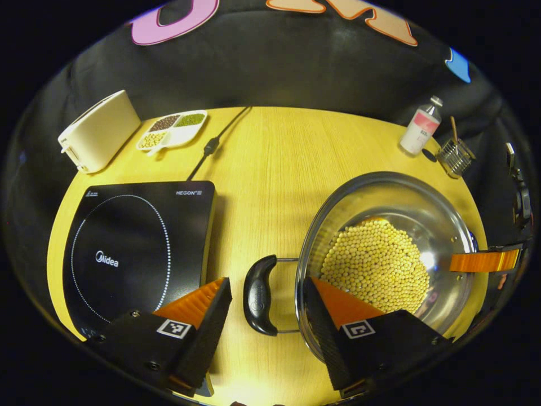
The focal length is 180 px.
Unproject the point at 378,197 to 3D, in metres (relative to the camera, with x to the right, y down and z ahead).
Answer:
(0.127, -0.008, 0.184)

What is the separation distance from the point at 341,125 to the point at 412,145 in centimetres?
17.0

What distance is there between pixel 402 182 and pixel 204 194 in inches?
8.85

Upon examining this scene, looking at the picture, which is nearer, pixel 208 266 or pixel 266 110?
pixel 208 266

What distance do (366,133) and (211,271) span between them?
419 mm

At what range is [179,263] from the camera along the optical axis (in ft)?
0.491

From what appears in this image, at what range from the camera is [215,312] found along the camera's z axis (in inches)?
3.64

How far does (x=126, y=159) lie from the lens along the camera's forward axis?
29.2 centimetres

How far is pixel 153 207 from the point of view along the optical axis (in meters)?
0.178

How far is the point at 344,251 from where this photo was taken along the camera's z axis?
0.190m

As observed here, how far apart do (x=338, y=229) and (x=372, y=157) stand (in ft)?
0.658

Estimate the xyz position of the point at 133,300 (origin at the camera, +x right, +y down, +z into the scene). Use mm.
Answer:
(-145, 117, 120)

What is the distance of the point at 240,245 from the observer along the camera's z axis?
0.209m

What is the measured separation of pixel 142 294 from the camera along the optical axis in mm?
127

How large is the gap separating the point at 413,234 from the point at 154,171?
1.439 ft

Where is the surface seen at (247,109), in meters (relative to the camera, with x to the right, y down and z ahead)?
(-0.054, -0.252, 0.372)

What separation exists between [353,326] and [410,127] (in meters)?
0.407

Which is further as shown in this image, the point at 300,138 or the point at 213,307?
the point at 300,138

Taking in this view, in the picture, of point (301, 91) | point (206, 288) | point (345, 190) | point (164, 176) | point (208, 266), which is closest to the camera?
point (206, 288)

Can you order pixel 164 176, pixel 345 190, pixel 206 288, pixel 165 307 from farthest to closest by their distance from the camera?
pixel 164 176 > pixel 345 190 > pixel 206 288 > pixel 165 307

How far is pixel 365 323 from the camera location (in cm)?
6.2

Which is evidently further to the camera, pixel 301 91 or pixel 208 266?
pixel 301 91

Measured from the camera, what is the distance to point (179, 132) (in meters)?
0.317
